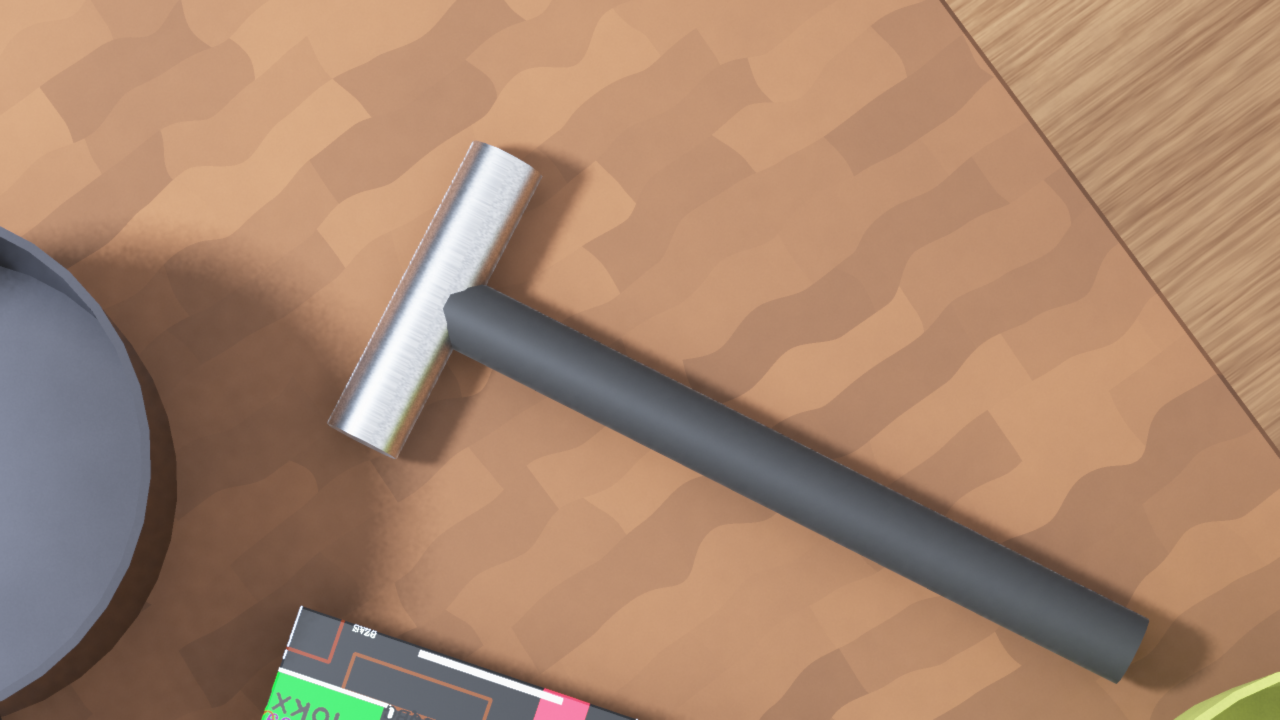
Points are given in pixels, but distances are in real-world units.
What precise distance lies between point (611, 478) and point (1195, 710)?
0.215 meters

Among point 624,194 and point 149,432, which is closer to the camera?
point 149,432

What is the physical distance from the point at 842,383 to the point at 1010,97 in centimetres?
11.7

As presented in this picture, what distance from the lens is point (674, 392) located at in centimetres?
130.8

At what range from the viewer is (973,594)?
1301 mm

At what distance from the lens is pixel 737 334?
4.374ft

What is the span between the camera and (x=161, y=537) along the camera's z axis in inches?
50.93

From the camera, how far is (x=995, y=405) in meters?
1.331

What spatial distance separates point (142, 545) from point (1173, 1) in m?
1.130

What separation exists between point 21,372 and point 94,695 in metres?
0.114

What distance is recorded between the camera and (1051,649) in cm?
130.6

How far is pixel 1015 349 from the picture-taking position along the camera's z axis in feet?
4.374

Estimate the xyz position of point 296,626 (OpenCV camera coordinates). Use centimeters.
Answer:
(-11.5, 9.0, 128.9)

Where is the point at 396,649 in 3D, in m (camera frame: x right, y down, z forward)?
(-0.082, 0.097, 1.288)

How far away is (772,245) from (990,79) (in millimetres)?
97

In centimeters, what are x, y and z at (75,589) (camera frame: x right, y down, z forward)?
(-19.4, 7.9, 131.9)

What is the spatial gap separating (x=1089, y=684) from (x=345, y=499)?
0.264m

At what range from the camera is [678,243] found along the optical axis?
1337mm

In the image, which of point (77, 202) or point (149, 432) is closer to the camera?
point (149, 432)

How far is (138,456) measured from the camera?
1.324 meters
